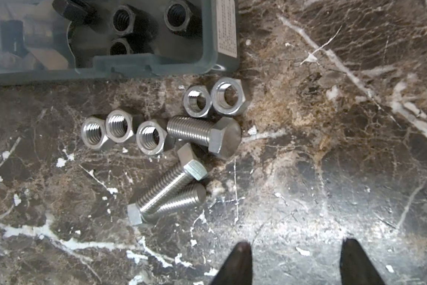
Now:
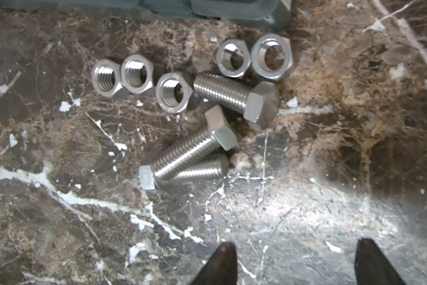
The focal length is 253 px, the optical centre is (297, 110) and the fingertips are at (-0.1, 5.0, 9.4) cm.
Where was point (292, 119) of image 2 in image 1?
[253, 144]
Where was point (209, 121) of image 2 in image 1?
[181, 157]
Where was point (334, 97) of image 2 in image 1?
[285, 121]
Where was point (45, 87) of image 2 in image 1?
[42, 147]
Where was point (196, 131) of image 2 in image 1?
[172, 168]
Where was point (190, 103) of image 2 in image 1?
[167, 144]
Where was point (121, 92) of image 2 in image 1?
[108, 143]
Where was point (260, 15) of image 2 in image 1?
[207, 68]
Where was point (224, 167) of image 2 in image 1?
[201, 195]
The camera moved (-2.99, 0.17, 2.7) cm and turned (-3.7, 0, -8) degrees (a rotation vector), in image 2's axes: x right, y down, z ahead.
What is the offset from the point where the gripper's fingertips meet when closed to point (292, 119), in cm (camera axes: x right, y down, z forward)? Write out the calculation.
Match in image 1: (253, 144)
Lens distortion: small
Without the rotation = (253, 144) rotated by (3.7, 0, 8) degrees = (250, 121)
Parallax in x = 250 - 292 = -42 px
Pixels from centre = 250 - 297 = -47 px
Depth = (focal length * move right - pixels from centre * move ahead) / parallax = (253 * (-2.99) - (-47) * 2.7) / (-42) = (-756.47 - (-126.9)) / (-42) = -629.57 / (-42) = 15.0 cm
Right of the camera = (x - centre x) * depth / focal length = (292 - 297) * 15.0 / 253 = -0.3 cm
Down from the camera = (y - centre y) * depth / focal length = (119 - 110) * 15.0 / 253 = 0.5 cm
Offset = (right, down, depth) - fingertips = (-0.3, 0.5, 15.0) - (-0.1, 5.0, 9.4) = (-0.2, -4.5, 5.6) cm
Between the fingers? no
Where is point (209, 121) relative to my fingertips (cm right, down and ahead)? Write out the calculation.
Match in image 1: (181, 157)
Lens distortion: small
Without the rotation = (181, 157) rotated by (3.7, 0, 8) degrees = (178, 124)
Parallax in x = 178 - 209 = -31 px
Pixels from centre = 178 - 297 = -119 px
Depth = (focal length * move right - pixels from centre * move ahead) / parallax = (253 * (-2.99) - (-119) * 2.7) / (-31) = (-756.47 - (-321.3)) / (-31) = -435.17 / (-31) = 14.0 cm
Right of the camera = (x - centre x) * depth / focal length = (209 - 297) * 14.0 / 253 = -4.9 cm
Down from the camera = (y - centre y) * depth / focal length = (121 - 110) * 14.0 / 253 = 0.6 cm
Offset = (right, down, depth) - fingertips = (-4.9, 0.6, 14.0) - (-0.1, 5.0, 9.4) = (-4.8, -4.4, 4.6) cm
Between the fingers? no
